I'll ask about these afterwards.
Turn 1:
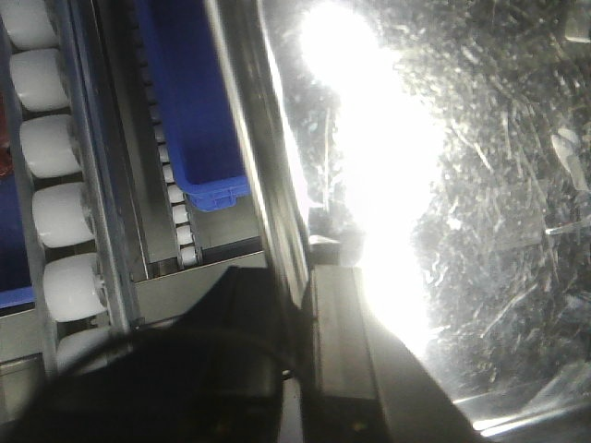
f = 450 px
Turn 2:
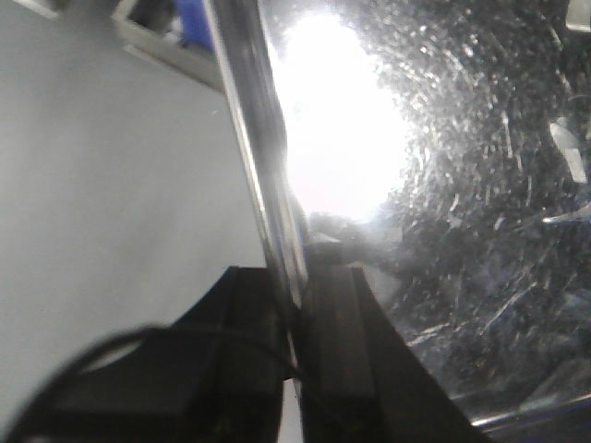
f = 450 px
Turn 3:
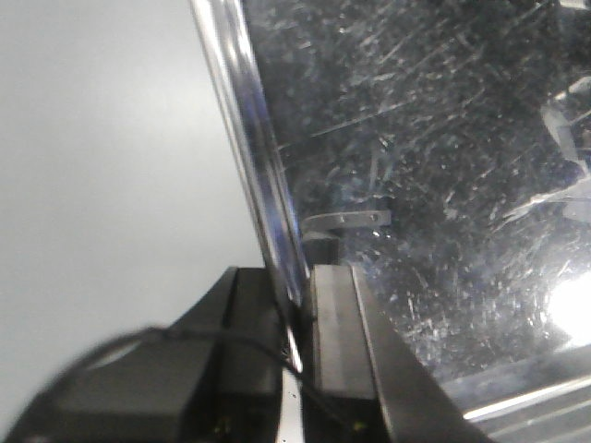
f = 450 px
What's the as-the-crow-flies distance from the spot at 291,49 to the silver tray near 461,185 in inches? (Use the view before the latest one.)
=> 2.8 inches
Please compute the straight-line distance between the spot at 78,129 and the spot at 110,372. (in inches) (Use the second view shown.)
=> 45.5 inches
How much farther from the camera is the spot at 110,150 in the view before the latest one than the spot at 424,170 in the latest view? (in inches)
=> 37.4 inches
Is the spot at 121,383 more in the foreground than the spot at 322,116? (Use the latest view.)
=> yes
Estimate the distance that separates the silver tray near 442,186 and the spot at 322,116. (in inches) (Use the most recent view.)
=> 2.0 inches
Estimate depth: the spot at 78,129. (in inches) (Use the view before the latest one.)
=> 43.4 inches
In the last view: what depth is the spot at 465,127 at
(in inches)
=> 6.2 inches
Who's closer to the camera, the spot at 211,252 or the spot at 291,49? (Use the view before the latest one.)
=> the spot at 291,49
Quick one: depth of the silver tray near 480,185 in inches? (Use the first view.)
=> 5.9 inches
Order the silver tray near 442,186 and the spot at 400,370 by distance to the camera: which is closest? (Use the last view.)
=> the spot at 400,370
